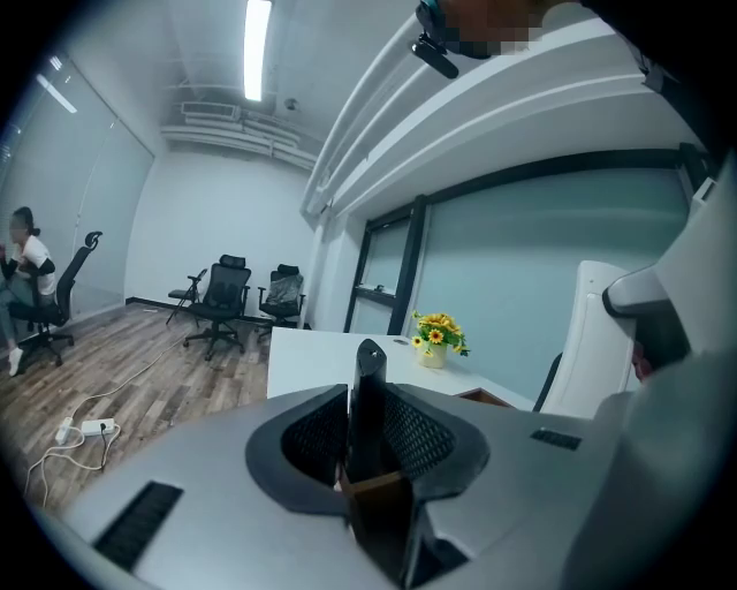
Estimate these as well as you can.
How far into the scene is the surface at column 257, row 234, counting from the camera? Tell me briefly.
The range from the camera to the surface at column 257, row 234 is 94.6 inches.
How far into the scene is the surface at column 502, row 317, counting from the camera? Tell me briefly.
The range from the camera to the surface at column 502, row 317 is 30.2 inches.
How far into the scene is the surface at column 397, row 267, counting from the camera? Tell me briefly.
The range from the camera to the surface at column 397, row 267 is 62.8 inches.
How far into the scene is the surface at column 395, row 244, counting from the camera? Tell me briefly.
The range from the camera to the surface at column 395, row 244 is 65.5 inches.
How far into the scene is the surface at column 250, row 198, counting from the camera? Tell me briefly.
The range from the camera to the surface at column 250, row 198 is 88.2 inches.
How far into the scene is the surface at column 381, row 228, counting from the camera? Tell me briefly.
The range from the camera to the surface at column 381, row 228 is 75.6 inches.
